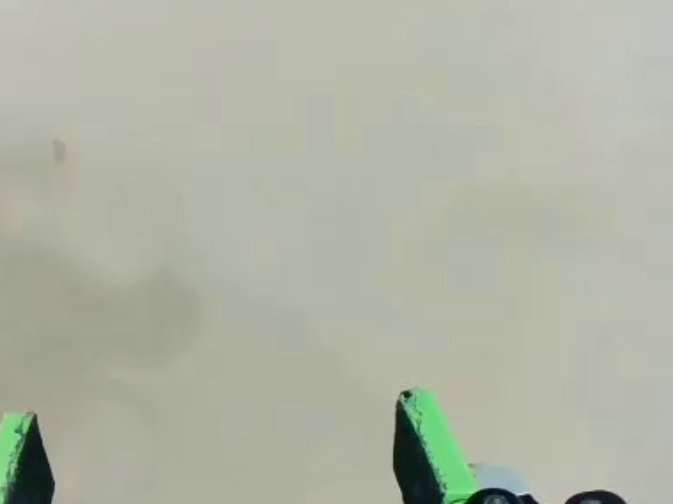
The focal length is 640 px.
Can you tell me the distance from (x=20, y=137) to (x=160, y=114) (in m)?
0.084

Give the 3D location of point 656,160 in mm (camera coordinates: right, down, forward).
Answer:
(260, -74, 471)

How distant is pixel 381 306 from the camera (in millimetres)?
403

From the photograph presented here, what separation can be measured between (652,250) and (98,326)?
1.354 ft

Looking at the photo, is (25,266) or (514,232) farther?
(514,232)

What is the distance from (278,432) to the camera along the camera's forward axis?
384 millimetres

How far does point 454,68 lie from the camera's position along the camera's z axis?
416mm

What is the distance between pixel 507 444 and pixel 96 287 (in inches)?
11.79

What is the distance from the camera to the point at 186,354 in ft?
1.203

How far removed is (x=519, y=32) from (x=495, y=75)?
42mm

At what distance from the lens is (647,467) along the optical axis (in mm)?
481

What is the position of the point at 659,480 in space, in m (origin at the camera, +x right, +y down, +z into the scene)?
(0.287, 0.194, 0.487)

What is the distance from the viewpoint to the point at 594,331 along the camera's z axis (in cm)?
45.6

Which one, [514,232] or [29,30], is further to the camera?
[514,232]

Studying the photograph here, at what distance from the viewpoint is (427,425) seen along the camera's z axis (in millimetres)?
126

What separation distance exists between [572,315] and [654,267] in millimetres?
92

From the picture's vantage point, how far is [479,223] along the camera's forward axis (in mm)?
423

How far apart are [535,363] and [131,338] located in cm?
27.7

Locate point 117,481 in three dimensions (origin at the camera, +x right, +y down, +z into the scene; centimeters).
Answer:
(-13.0, 14.0, 35.4)

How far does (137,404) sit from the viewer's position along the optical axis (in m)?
0.358

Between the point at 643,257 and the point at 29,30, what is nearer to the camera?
the point at 29,30
